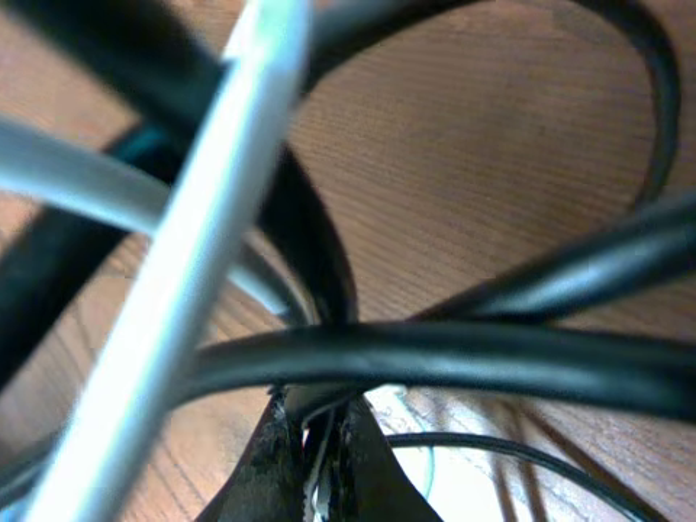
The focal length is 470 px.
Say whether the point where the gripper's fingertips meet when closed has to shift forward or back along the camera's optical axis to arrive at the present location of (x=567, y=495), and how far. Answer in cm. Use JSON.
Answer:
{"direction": "forward", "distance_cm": 6.3}

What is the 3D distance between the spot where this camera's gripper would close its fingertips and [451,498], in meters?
0.106

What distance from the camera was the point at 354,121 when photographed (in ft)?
0.748

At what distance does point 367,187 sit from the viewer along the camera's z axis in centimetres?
21.7

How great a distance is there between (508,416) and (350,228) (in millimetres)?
101

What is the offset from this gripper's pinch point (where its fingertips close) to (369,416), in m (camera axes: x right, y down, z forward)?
(0.012, -0.008, -0.014)

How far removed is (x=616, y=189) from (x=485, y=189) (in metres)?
0.044

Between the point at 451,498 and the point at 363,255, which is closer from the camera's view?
the point at 451,498

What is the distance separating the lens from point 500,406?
0.566 ft

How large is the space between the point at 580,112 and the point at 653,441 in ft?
0.368

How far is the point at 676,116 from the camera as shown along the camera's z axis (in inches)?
6.41

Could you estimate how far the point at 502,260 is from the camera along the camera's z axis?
7.17 inches

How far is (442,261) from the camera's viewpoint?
0.193 metres

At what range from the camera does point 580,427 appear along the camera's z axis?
15.9 centimetres

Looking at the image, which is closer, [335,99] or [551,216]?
[551,216]

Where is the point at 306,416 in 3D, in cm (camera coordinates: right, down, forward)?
(-0.7, 2.7, 8.2)

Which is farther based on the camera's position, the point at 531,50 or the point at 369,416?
the point at 531,50

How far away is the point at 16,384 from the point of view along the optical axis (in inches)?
13.70

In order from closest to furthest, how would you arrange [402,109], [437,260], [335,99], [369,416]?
1. [369,416]
2. [437,260]
3. [402,109]
4. [335,99]

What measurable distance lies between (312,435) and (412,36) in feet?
0.641

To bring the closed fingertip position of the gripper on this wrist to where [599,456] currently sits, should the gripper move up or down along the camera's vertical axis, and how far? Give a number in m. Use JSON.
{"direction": "down", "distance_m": 0.027}

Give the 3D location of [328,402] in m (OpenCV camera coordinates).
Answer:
(-0.003, 0.024, 0.081)

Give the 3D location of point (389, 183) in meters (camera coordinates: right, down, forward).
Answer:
(0.018, -0.035, 0.212)

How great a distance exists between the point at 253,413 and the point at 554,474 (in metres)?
0.132

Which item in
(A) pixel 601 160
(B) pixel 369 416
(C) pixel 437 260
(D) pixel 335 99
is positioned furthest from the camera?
(D) pixel 335 99

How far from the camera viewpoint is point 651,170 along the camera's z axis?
16.3cm

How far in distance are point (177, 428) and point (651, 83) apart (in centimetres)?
26.2
